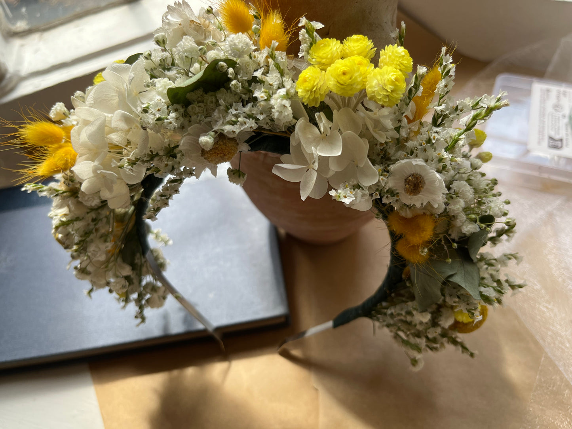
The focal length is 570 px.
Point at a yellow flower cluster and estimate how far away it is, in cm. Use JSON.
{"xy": [336, 69], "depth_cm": 27.8}
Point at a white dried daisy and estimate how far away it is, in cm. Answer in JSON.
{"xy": [416, 183], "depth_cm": 29.5}
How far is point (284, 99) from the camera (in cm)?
28.5
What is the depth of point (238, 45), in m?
0.30
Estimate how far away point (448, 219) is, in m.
0.33
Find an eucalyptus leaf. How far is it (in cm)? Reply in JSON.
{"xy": [201, 82], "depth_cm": 29.6}
